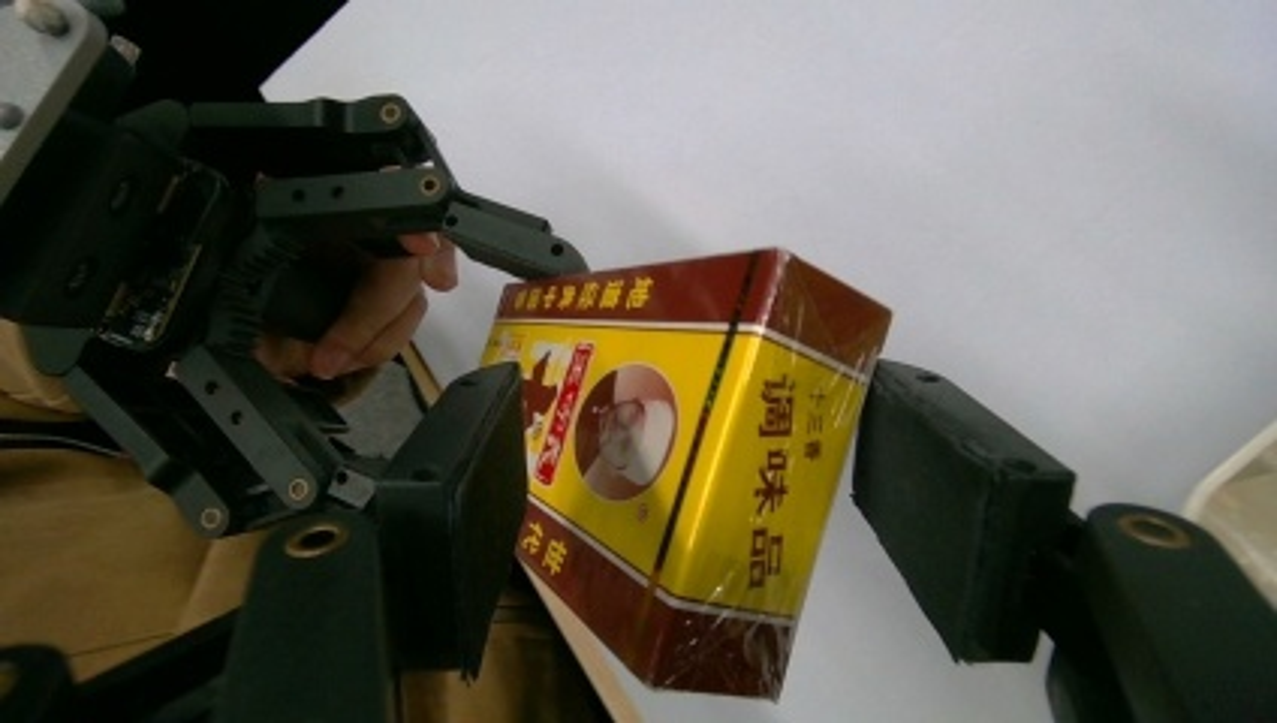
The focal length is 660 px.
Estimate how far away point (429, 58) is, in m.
0.415
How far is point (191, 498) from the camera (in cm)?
15.5
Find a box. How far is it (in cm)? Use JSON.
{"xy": [697, 359], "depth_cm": 9.7}
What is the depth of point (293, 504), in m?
0.154
